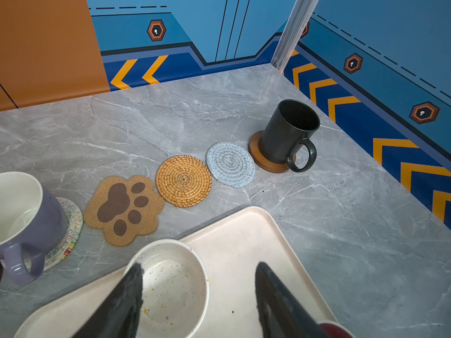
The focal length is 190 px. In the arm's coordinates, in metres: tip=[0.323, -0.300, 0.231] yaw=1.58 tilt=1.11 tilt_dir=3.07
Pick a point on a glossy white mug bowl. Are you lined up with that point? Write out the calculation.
Glossy white mug bowl: at (175, 285)
Where the gripper would land, going straight down: (173, 301)
Offset right in the picture ≈ 0.001 m
Offset up in the picture ≈ 0.017 m
Picture right, in the arm's axes = (cos(yaw), sin(yaw)) = (cos(1.58), sin(1.58)) = (-0.009, 1.000)
Picture up, in the arm's axes = (-sin(yaw), cos(yaw)) = (-1.000, -0.009)
Move = offset right * picture right + offset up * picture up = 0.001 * (-0.009, 1.000) + 0.017 * (-1.000, -0.009) = (-0.017, 0.001) m
New position = tip + move = (0.323, -0.300) + (-0.017, 0.001) = (0.306, -0.299) m
Distance to move = sqrt((-0.017)^2 + 0.001^2) = 0.017 m
Lined up (within 0.02 m)? 0.017 < 0.02, so yes
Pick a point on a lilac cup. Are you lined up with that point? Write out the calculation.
Lilac cup: at (6, 220)
Where the gripper would land, going straight down: (173, 301)
Offset right in the picture ≈ -0.244 m
Offset up in the picture ≈ 0.089 m
Picture right, in the arm's axes = (cos(yaw), sin(yaw)) = (cos(1.58), sin(1.58)) = (-0.009, 1.000)
Picture up, in the arm's axes = (-sin(yaw), cos(yaw)) = (-1.000, -0.009)
Move = offset right * picture right + offset up * picture up = -0.244 * (-0.009, 1.000) + 0.089 * (-1.000, -0.009) = (-0.087, -0.245) m
New position = tip + move = (0.323, -0.300) + (-0.087, -0.245) = (0.236, -0.545) m
Distance to move = sqrt((-0.087)^2 + (-0.245)^2) = 0.260 m
Lined up (within 0.02 m)? 0.260 >= 0.02, so no
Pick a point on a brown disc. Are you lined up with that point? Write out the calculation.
Brown disc: at (183, 176)
Where the gripper would land, going straight down: (173, 301)
Offset right in the picture ≈ 0.004 m
Offset up in the picture ≈ 0.188 m
Picture right, in the arm's axes = (cos(yaw), sin(yaw)) = (cos(1.58), sin(1.58)) = (-0.009, 1.000)
Picture up, in the arm's axes = (-sin(yaw), cos(yaw)) = (-1.000, -0.009)
Move = offset right * picture right + offset up * picture up = 0.004 * (-0.009, 1.000) + 0.188 * (-1.000, -0.009) = (-0.188, 0.002) m
New position = tip + move = (0.323, -0.300) + (-0.188, 0.002) = (0.135, -0.298) m
Distance to move = sqrt((-0.188)^2 + 0.002^2) = 0.188 m
Lined up (within 0.02 m)? 0.188 >= 0.02, so no
